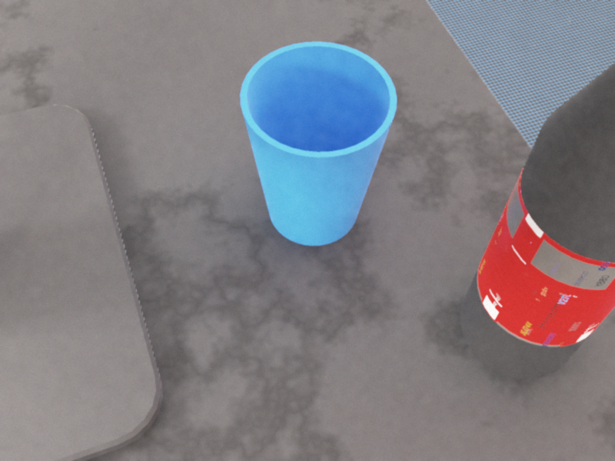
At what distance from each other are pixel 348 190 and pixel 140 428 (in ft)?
0.487

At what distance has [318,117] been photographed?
1.246 feet

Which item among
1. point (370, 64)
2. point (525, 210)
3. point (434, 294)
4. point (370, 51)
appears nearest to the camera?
point (525, 210)

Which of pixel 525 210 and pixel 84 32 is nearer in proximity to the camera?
pixel 525 210

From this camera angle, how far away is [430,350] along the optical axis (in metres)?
0.357

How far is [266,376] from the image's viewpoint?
1.142ft

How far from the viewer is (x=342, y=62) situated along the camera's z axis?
349mm

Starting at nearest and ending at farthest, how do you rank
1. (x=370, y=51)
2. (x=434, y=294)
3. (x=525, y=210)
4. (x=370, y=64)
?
(x=525, y=210), (x=370, y=64), (x=434, y=294), (x=370, y=51)

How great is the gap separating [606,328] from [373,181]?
5.88 inches

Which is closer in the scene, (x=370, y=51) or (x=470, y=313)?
(x=470, y=313)

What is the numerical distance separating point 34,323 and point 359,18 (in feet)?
0.972

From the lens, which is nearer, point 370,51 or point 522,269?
point 522,269

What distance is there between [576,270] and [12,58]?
1.247 ft

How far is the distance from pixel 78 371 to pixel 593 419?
0.249 meters

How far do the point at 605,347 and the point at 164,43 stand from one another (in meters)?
0.332

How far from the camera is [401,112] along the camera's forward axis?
1.459 ft

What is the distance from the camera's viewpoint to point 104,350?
34.3 cm

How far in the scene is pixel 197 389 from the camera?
34.4cm

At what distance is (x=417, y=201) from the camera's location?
1.336 feet

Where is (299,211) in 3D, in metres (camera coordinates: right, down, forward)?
(-0.004, -0.010, 0.356)

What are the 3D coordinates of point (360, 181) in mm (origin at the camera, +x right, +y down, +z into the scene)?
(26, -24, 342)

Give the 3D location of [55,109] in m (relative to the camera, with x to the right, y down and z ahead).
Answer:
(-0.153, -0.074, 0.427)

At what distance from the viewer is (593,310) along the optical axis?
0.286 meters
